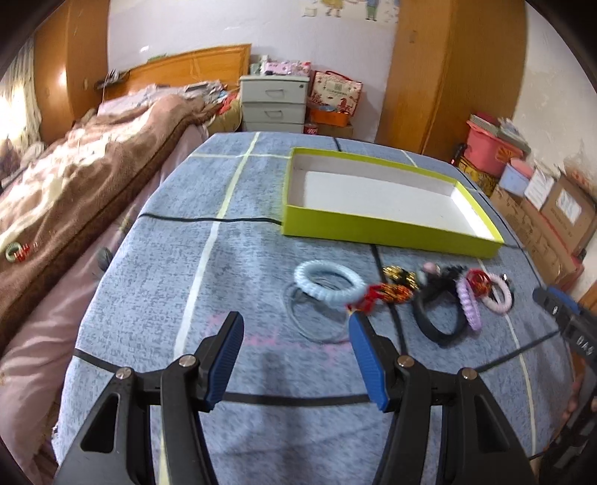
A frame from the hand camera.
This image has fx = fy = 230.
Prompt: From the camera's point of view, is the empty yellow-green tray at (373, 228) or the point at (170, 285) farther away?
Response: empty yellow-green tray at (373, 228)

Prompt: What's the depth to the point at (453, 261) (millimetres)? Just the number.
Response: 215

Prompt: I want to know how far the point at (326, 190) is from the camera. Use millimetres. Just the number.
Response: 277

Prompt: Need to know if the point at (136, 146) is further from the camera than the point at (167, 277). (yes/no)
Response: Yes.

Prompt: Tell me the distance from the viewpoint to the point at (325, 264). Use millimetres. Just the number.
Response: 191

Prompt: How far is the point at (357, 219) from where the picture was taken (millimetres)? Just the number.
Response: 195

